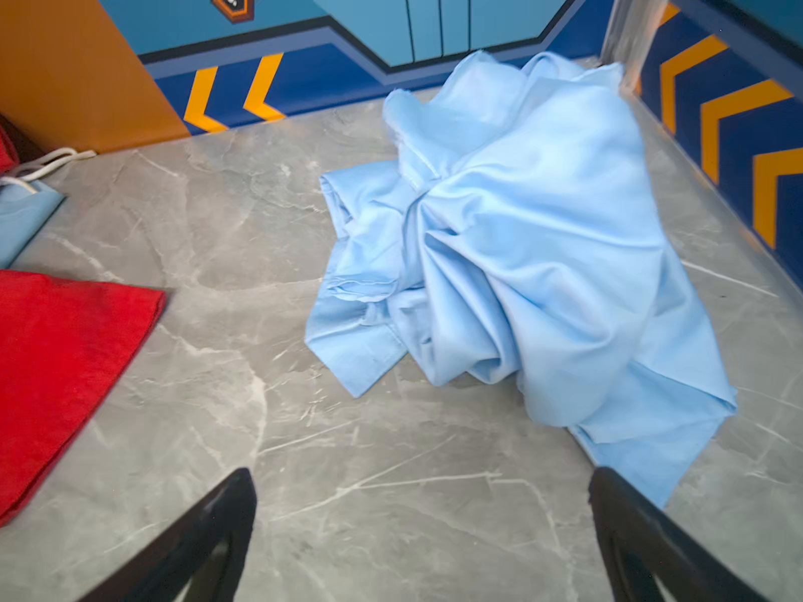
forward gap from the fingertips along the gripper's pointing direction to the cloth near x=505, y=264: 103 mm.
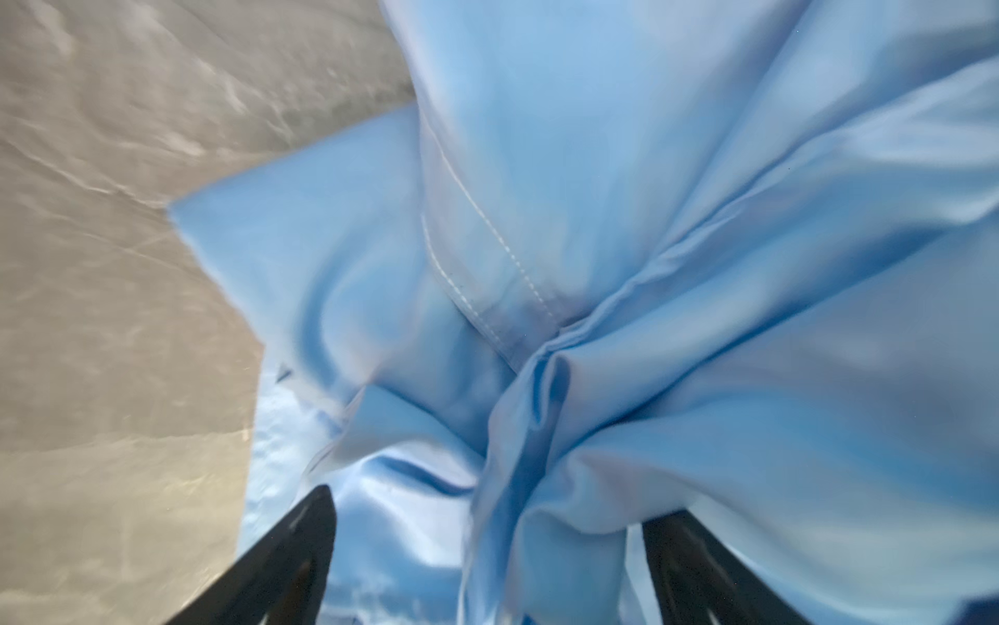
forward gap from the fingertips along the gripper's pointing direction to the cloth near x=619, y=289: 38 mm.
